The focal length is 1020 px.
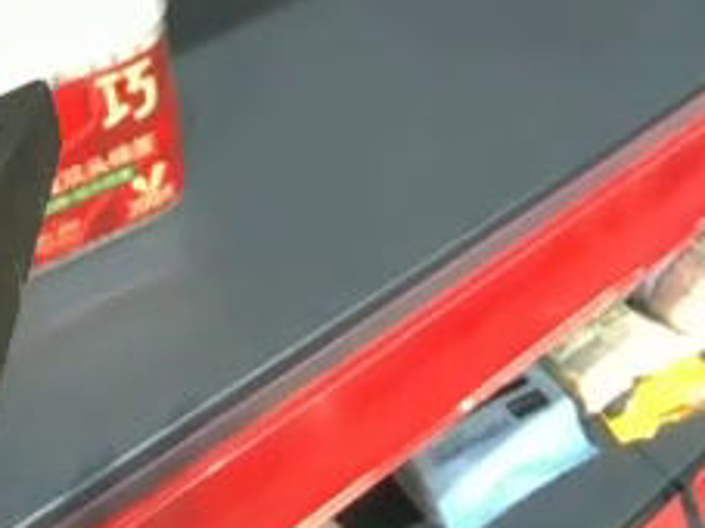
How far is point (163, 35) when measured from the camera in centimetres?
28.9

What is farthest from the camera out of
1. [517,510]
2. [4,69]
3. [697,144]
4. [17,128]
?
[517,510]

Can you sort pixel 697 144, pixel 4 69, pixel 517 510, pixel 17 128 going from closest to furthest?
pixel 17 128 < pixel 4 69 < pixel 697 144 < pixel 517 510

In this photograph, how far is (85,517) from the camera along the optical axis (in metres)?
0.266

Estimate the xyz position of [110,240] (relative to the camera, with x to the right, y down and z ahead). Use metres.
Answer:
(-0.076, -0.008, 0.326)

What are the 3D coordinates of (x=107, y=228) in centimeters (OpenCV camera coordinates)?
(-7.6, -1.1, 32.0)

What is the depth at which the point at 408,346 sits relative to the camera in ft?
1.013

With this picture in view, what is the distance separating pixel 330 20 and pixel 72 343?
0.172 m

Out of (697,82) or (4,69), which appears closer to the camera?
(4,69)

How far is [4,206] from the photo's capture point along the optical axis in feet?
0.388

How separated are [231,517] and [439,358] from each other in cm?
7.7

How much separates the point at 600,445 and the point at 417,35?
442 mm

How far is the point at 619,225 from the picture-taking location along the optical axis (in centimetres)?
34.8

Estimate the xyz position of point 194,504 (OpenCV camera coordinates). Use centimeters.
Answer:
(-4.2, 6.4, 28.2)

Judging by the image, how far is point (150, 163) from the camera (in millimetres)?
311

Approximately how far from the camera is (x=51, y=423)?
282 millimetres

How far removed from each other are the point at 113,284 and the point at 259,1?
0.504ft

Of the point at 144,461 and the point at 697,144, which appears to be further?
the point at 697,144

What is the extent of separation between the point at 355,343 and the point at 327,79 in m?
0.120

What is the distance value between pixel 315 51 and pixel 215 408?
16.1cm

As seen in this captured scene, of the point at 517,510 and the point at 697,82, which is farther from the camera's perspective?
the point at 517,510

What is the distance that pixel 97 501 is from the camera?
10.51 inches

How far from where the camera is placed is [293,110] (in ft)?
1.196
